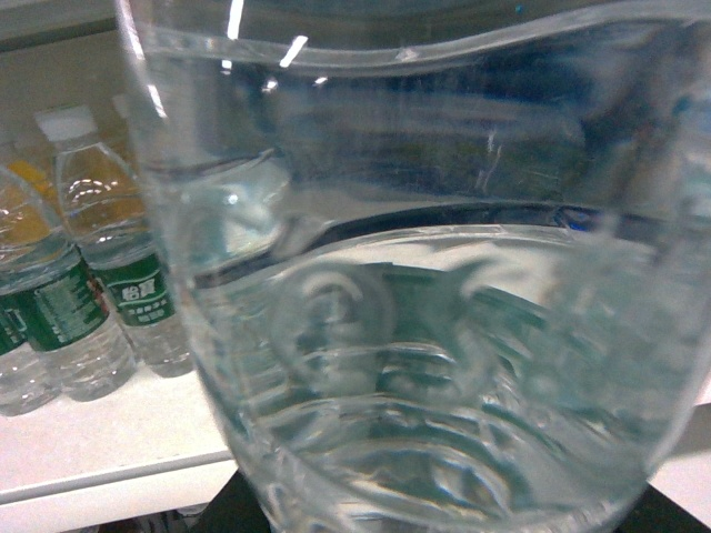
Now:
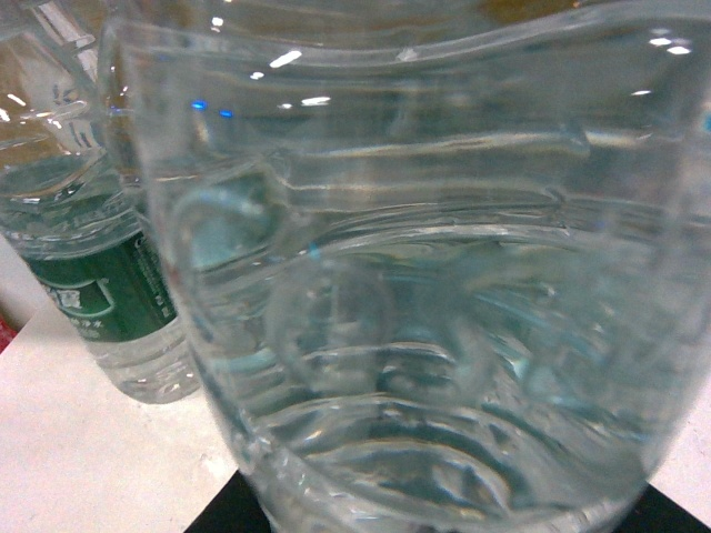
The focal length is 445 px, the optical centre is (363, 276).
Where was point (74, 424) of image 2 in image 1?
out of view
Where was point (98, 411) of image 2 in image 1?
out of view
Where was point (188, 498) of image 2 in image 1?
[19, 460]
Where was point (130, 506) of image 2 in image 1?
out of view
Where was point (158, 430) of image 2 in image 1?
[7, 430]
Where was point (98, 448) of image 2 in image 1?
out of view
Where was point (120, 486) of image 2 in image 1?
out of view
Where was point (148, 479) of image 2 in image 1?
out of view
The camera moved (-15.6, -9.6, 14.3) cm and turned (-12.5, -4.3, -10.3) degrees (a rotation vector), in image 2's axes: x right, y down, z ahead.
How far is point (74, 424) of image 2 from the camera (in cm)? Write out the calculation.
Match in image 1: out of view, so can't triangulate
Estimated depth ≈ 26.0 cm
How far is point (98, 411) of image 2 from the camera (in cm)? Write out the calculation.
Match in image 1: out of view, so can't triangulate
Estimated depth ≈ 26.7 cm
